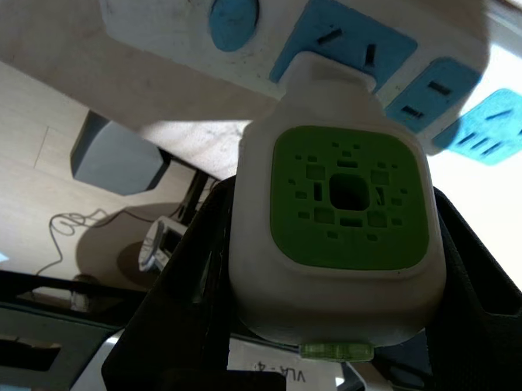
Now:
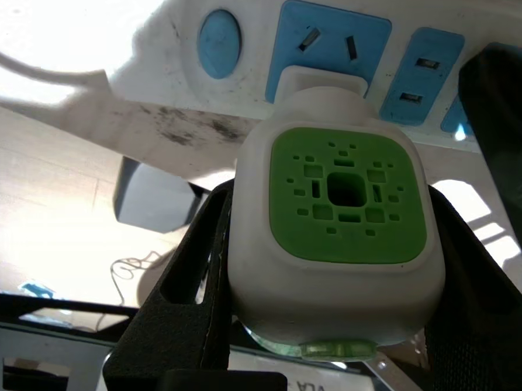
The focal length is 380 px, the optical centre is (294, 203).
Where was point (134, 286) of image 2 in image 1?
[74, 242]
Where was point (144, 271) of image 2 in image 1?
[87, 228]
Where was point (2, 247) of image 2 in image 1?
out of view
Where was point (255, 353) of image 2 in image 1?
[241, 338]
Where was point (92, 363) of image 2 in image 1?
[89, 343]
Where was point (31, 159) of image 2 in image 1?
out of view
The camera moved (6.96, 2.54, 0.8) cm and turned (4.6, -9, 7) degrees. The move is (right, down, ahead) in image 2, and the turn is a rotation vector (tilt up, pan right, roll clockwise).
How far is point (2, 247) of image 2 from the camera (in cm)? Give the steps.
Match in image 1: out of view, so can't triangulate
Depth by eye ~ 139.8 cm
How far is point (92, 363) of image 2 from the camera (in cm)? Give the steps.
Match in image 1: (89, 343)
Lens distortion: small
Corrected for the turn = (89, 343) rotated by (-4.6, 9, -7) degrees = (174, 388)
Parallax in x = 174 - 92 = 82 px
Pixels from centre = 174 - 294 = -120 px
Depth = (focal length * move right - pixels from centre * move ahead) / parallax = (380 * 6.96 - (-120) * 0.8) / 82 = (2644.8 - (-96)) / 82 = 2740.8 / 82 = 33.4 cm
